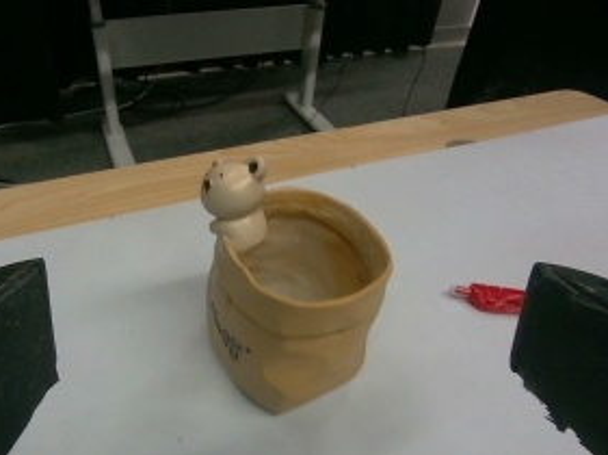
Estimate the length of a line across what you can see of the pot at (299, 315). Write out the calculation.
Real span ≈ 10.0 cm
Opposite edges: (293, 189), (305, 401)
Span in pixels = √((305 - 293)² + (401 - 189)²) = 212 px
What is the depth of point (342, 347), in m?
0.199
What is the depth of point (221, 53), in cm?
164.6
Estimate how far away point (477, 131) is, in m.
0.486
